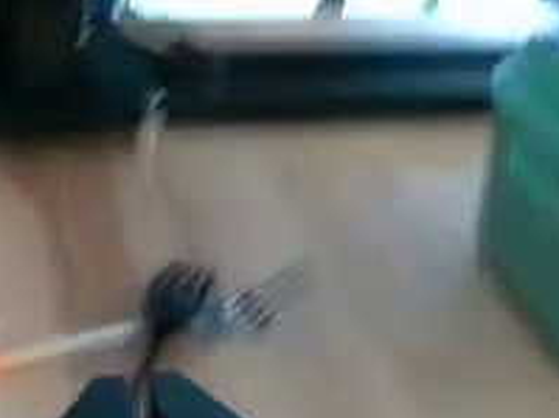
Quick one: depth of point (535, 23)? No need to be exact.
It's about 68 centimetres away.
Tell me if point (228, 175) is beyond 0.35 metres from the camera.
yes
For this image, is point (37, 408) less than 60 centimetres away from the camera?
yes
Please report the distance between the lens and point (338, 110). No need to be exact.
I'd say 54 centimetres.
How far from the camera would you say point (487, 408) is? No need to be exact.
35 centimetres from the camera.
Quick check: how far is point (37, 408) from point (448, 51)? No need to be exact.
Just about 39 centimetres.
